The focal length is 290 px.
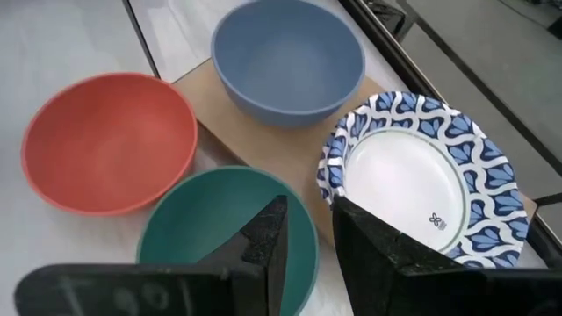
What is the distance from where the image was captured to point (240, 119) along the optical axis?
325 millimetres

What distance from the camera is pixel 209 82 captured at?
34.1 cm

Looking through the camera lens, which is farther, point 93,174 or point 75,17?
point 75,17

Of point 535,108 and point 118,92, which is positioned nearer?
point 118,92

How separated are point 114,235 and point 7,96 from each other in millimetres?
229

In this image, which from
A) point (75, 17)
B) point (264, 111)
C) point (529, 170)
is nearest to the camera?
point (264, 111)

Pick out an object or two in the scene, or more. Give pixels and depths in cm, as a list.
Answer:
- green bowl [219, 219]: 30.1 cm
- patterned bowl [413, 179]: 30.8 cm
- wooden shelf [215, 123]: 31.8 cm

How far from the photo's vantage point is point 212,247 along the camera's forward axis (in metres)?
0.30

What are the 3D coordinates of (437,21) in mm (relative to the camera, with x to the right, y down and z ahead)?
(1125, -1008, 2058)

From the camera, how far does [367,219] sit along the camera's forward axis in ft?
0.27

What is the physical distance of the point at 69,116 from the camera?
285 mm

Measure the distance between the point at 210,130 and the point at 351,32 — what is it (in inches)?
7.21

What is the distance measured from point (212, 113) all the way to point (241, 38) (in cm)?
8.8

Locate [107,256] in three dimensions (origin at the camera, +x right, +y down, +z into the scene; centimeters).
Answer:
(-18.2, 10.1, 29.1)

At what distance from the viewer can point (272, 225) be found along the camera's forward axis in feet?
0.26

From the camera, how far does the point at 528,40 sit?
6.956ft

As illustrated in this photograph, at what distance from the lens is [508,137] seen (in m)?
1.71

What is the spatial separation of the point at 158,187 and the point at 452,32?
239.5 cm
